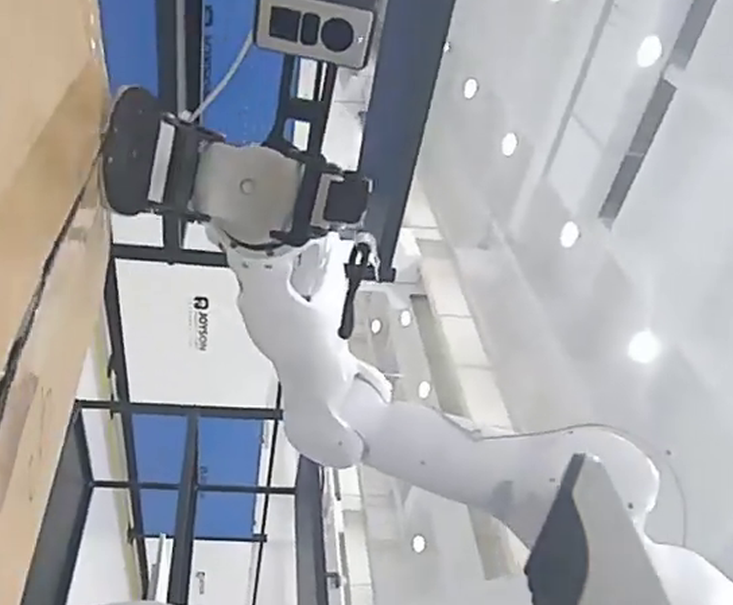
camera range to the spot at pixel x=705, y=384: 17 ft
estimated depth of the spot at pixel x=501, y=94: 22 ft
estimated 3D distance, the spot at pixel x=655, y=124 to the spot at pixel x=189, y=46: 17 ft
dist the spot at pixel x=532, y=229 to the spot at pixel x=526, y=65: 5 ft
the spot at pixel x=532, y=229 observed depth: 21 ft
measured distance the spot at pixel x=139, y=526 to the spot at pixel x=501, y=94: 17 ft
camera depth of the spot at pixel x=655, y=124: 18 ft
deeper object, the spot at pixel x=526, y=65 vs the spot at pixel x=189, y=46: the spot at pixel x=526, y=65
